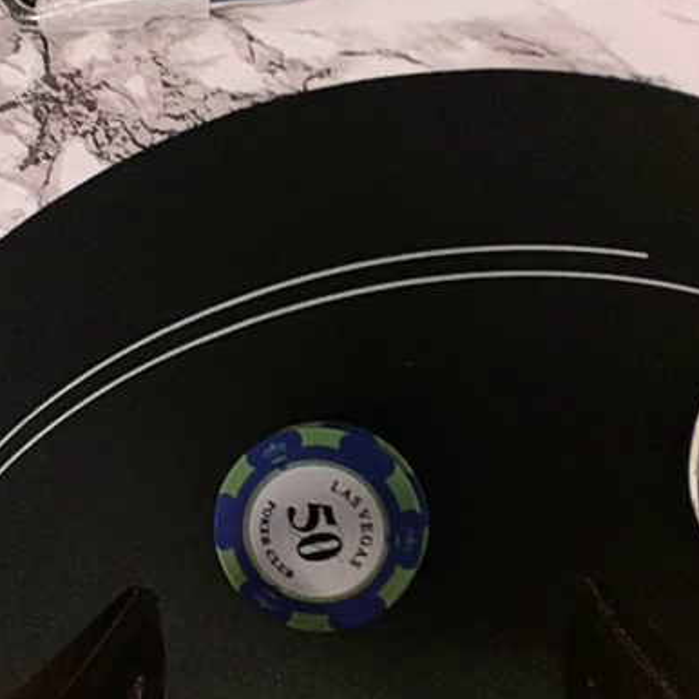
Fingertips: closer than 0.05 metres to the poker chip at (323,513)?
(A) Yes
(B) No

(A)

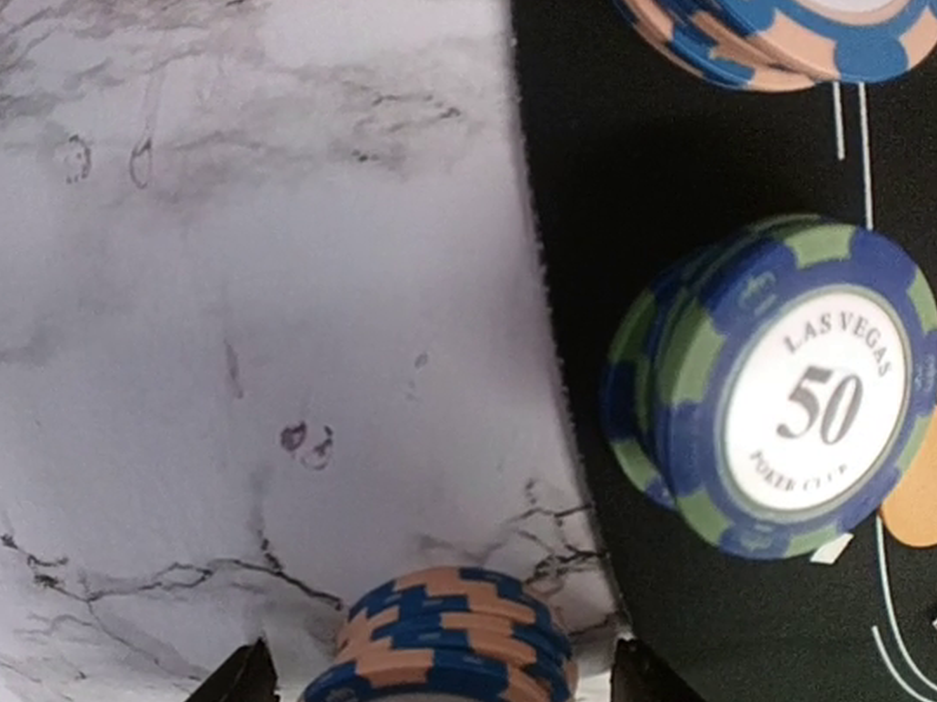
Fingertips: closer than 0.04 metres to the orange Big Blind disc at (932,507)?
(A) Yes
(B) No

(B)

